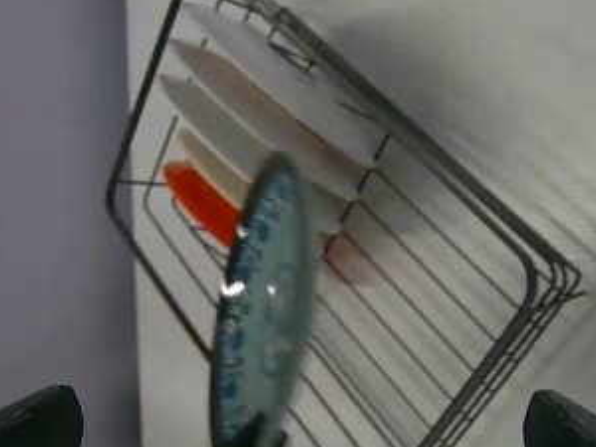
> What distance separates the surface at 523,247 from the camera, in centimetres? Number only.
53
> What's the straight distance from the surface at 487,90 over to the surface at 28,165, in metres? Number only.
0.55
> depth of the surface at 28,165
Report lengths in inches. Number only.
35
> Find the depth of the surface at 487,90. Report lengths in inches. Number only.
22
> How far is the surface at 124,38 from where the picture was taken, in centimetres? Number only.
98
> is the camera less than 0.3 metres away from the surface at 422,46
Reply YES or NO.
NO.
